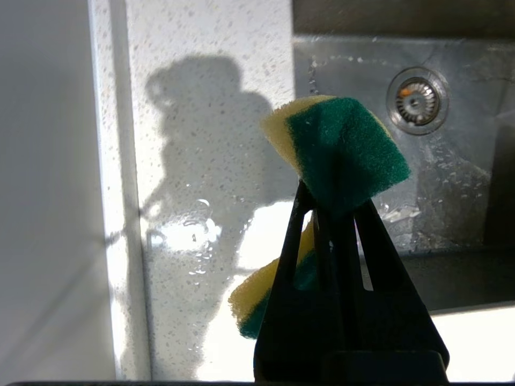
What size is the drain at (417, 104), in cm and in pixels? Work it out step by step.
Real span: about 11.4 cm
Opposite edges: (417, 67), (417, 134)
Span in the image = 134 - 67 = 67 px
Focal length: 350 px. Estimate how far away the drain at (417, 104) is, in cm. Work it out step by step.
Depth = focal length * real span / span in the image = 350 * 11.4 / 67 = 59.6 cm
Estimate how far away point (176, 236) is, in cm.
32.7
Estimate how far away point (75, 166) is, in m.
0.24
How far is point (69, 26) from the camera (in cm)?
24.9
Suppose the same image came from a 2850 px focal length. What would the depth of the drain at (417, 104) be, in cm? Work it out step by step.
Depth = focal length * real span / span in the image = 2850 * 11.4 / 67 = 484.9 cm
